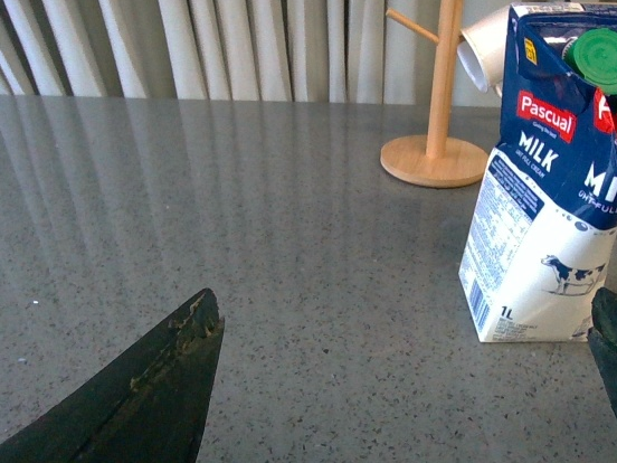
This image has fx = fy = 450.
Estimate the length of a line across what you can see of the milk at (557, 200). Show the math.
Actual size ≈ 20.1 cm
Opposite edges: (531, 342), (595, 4)
Apparent size = sqrt((595 - 531)^2 + (342 - 4)^2) = 344 px
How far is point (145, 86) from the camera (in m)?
0.727
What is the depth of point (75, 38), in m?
0.680
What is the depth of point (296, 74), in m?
0.706
